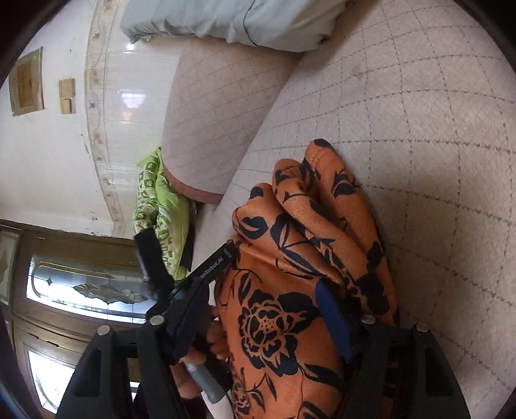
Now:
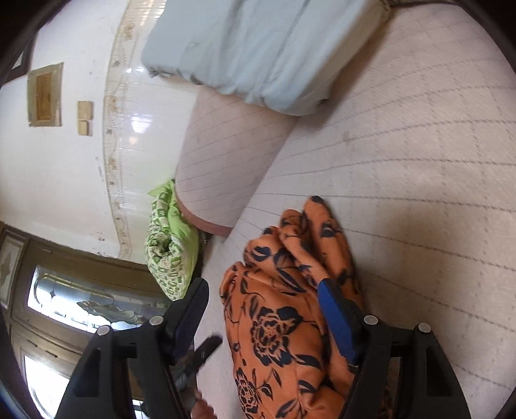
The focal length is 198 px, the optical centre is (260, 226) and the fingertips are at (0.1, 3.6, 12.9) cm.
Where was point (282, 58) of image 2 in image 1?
out of view
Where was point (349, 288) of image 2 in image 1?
[384, 269]
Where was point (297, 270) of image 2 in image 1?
[310, 245]
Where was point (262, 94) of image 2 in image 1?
[246, 22]
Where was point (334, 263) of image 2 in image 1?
[360, 232]
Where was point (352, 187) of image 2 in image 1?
[371, 127]
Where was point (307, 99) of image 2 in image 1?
[304, 27]
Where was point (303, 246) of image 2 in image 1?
[314, 208]
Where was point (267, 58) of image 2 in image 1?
out of view
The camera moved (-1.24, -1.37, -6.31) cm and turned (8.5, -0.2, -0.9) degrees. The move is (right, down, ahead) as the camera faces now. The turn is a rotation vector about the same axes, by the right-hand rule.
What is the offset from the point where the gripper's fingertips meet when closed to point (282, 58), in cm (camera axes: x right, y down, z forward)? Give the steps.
Same point in image 1: out of view, so can't triangulate
Depth by eye ≈ 16.1 cm
Right of the camera ≈ 2.4 cm
Down from the camera ≈ -18.7 cm
Offset = (right, down, depth) - fingertips = (2.4, -18.7, 16.1) - (0.1, 3.6, 12.9) = (2.3, -22.3, 3.2) cm
Between the fingers? no
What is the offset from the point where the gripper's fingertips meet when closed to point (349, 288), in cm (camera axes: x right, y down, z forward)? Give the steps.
Same point in image 1: (384, 269)
Lens distortion: too large to triangulate
Depth by eye ≈ 15.3 cm
Right of the camera ≈ 7.6 cm
Down from the camera ≈ 5.4 cm
Offset = (right, down, depth) - fingertips = (7.6, 5.4, 15.3) - (0.1, 3.6, 12.9) = (7.5, 1.8, 2.4) cm
Between the fingers? no
